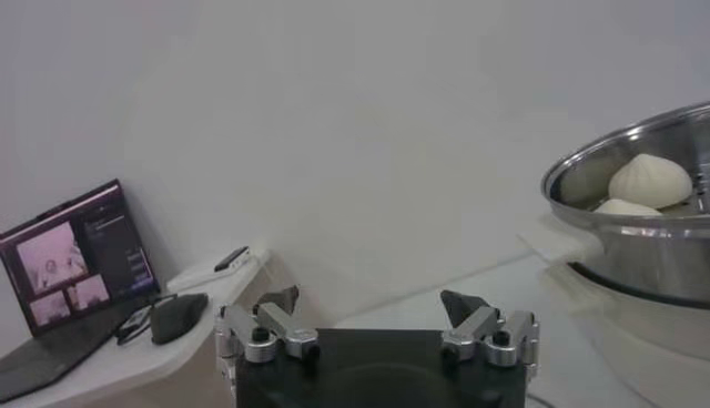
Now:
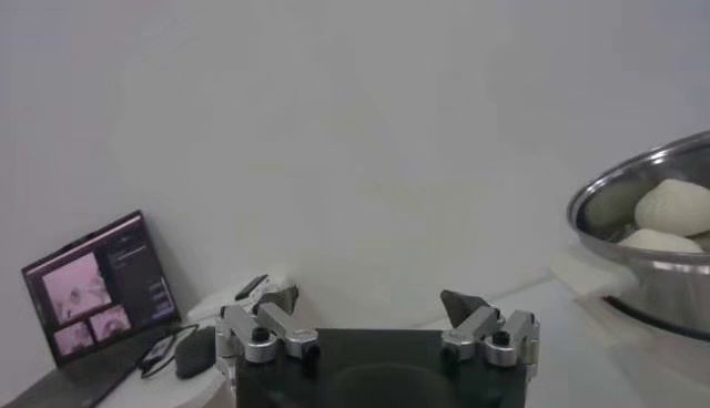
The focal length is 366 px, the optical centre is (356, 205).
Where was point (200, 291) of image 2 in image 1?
[179, 261]
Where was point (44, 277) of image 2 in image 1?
[18, 246]
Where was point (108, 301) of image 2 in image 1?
[85, 271]
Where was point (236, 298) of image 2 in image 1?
[216, 269]
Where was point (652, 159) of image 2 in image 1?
[629, 135]
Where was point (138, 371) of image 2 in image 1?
[114, 339]
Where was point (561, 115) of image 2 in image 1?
[545, 92]
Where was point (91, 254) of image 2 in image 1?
[67, 223]
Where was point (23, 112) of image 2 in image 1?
out of view
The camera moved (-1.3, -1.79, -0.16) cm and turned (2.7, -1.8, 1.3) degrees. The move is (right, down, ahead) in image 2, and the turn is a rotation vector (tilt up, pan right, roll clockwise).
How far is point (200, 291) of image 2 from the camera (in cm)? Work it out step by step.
Same point in image 1: (179, 261)
Lens distortion: small
Without the rotation = (179, 261) rotated by (-2.7, 1.8, -1.3) degrees = (193, 282)
Disparity in y = 282 - 291 = -9 px, too small to triangulate
Estimated depth ≈ 79.3 cm
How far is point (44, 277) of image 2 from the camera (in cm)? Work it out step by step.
Same point in image 1: (18, 246)
Lens distortion: small
Without the rotation = (18, 246) rotated by (-2.7, 1.8, -1.3) degrees = (38, 270)
Disparity in y = 270 - 277 = -7 px, too small to triangulate
Estimated depth ≈ 82.3 cm
